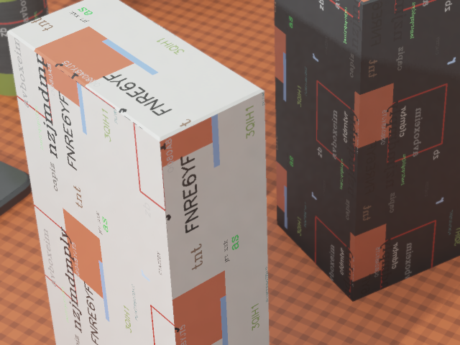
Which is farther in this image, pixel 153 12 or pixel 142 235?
pixel 153 12

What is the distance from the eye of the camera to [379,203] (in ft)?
1.825

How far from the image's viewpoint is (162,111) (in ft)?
1.301

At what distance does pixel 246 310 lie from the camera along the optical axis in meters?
0.453

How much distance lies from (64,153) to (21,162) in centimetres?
24.1

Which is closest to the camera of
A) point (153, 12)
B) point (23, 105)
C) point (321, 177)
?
point (23, 105)

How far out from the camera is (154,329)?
445 millimetres

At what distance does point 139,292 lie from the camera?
44.2cm

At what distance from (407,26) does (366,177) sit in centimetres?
7.1

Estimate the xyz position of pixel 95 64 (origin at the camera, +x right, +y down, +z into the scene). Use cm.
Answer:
(-4.4, -3.6, 42.0)

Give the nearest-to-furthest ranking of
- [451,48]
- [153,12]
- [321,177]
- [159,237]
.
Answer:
1. [159,237]
2. [451,48]
3. [321,177]
4. [153,12]

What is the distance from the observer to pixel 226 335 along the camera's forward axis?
0.452 meters

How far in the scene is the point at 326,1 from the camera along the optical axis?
0.514 m

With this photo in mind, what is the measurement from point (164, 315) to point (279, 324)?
0.148 metres

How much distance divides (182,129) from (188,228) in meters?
0.038

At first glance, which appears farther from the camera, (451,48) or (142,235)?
(451,48)

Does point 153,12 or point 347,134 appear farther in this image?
point 153,12

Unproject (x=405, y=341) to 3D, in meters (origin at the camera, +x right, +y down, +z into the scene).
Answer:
(0.077, 0.075, 0.562)

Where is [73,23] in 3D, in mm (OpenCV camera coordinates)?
(-54, -52, 442)

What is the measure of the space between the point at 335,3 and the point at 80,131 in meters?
0.135

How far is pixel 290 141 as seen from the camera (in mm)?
586

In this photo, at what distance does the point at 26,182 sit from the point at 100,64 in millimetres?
243

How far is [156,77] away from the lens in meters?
0.413
